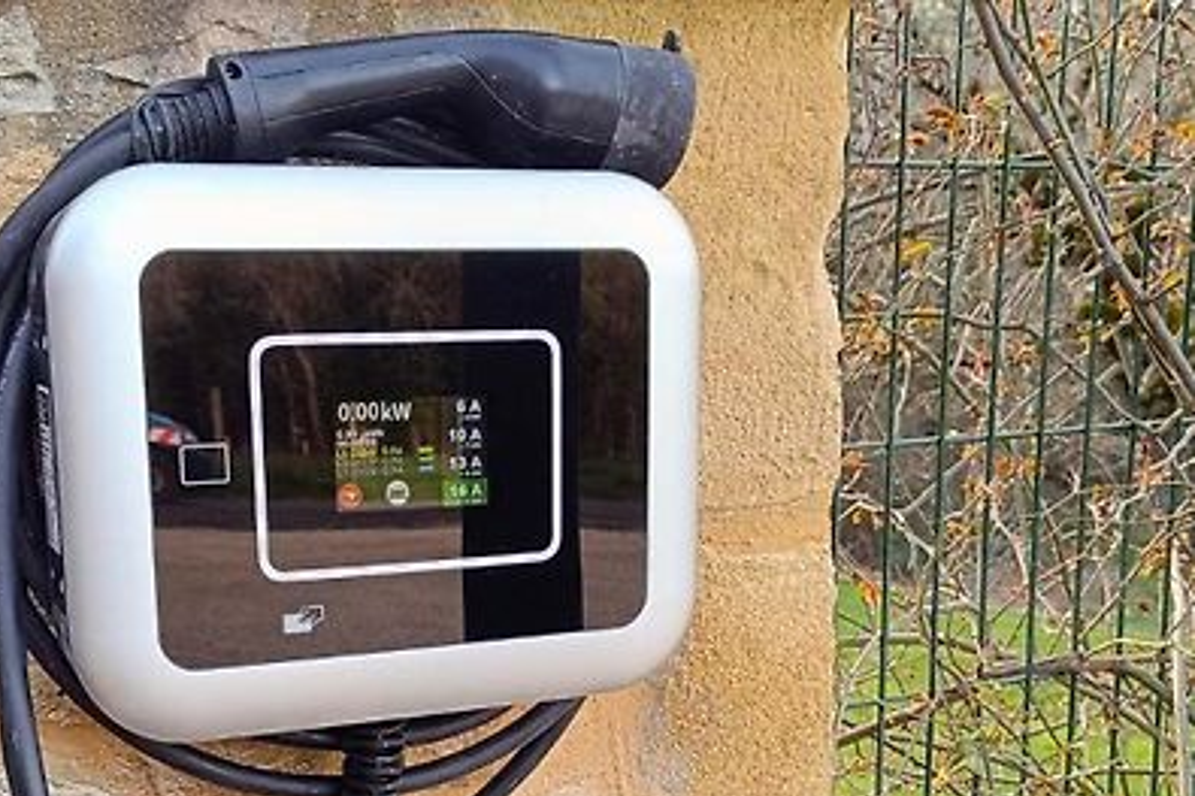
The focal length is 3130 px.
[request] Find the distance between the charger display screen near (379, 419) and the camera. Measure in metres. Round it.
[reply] 1.4
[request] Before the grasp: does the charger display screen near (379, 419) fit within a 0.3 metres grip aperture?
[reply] Yes.
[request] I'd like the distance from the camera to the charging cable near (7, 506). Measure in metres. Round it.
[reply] 1.3
